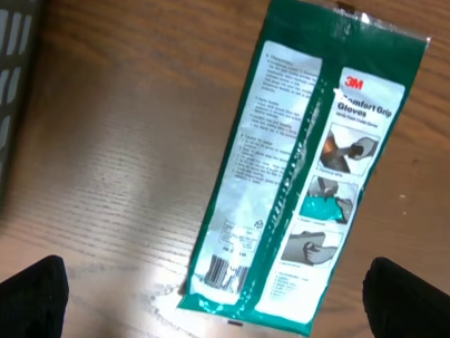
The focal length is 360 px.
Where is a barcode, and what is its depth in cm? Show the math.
Location: (224, 277)
Endpoints: (209, 269), (242, 281)
Apparent size = sqrt((242 - 209)**2 + (281 - 269)**2) = 35 px
Actual size ~ 3.4 cm
Depth = focal length * actual size / apparent size = 360 * 3.4 / 35 = 35.0 cm
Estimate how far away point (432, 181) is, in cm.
34.2
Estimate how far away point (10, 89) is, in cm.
25.0
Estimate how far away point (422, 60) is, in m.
0.314
